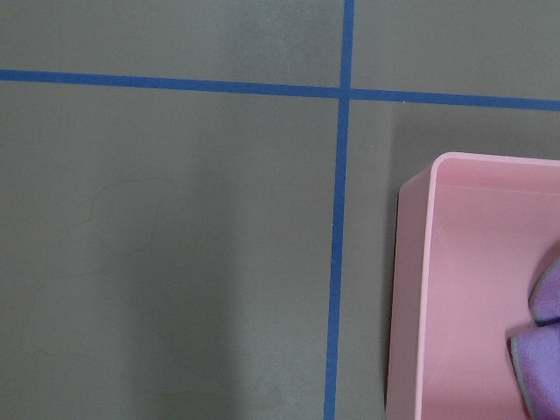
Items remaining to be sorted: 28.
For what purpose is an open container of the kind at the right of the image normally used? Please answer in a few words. Holding or storing items
Measure the pink tray at (412, 297) to point (402, 150), straight line. No need to be exact. Say it as you would aloud. Fourteen centimetres.
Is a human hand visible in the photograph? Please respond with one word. No
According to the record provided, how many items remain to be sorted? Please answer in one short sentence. There are 28 items remaining to be sorted.
Distance of point (425, 155) from the lens? No need to be exact. Say it as you would aloud. Thirty-eight centimetres.
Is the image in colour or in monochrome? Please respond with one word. Colour
distance camera point (4, 234)
No need to be exact. Say it as you would aloud. Thirty-seven centimetres.
